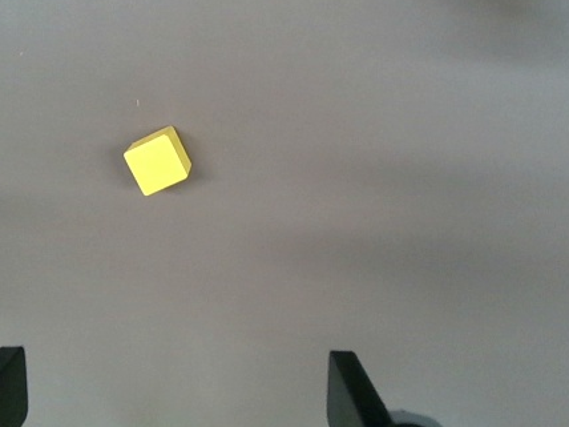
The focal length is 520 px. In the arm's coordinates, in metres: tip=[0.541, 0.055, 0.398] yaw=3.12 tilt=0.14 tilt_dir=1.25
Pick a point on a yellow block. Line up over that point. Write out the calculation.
Yellow block: at (157, 160)
Where the gripper would land: (217, 138)
Gap right in the image ≈ -0.058 m
Gap up in the image ≈ -0.012 m
Image right, in the arm's axes = (cos(yaw), sin(yaw)) = (cos(3.12), sin(3.12)) = (-1.000, 0.022)
Image up, in the arm's axes = (-sin(yaw), cos(yaw)) = (-0.022, -1.000)
Move = gap right × image right + gap up × image up = -0.058 × (-1.000, 0.022) + (-0.012) × (-0.022, -1.000) = (0.058, 0.011) m
Target = tip + move = (0.541, 0.055) + (0.058, 0.011) = (0.599, 0.066) m
Length of the move = √(0.058² + 0.011²) = 0.059 m
Lined up to begin with (within 0.02 m)? 0.059 ≥ 0.02, so no
